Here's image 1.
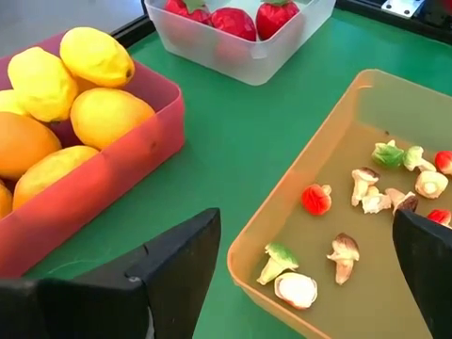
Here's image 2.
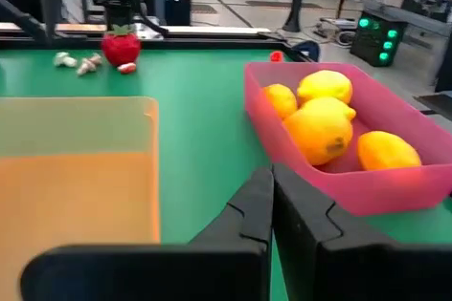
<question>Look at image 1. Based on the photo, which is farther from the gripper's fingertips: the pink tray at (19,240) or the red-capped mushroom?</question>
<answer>The pink tray</answer>
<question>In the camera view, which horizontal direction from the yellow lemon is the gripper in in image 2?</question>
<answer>Left</answer>
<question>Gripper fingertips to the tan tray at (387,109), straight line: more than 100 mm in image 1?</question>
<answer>Yes</answer>
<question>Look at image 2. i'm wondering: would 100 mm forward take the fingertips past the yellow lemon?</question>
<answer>No</answer>
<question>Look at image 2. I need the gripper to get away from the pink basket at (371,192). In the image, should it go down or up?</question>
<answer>Up</answer>
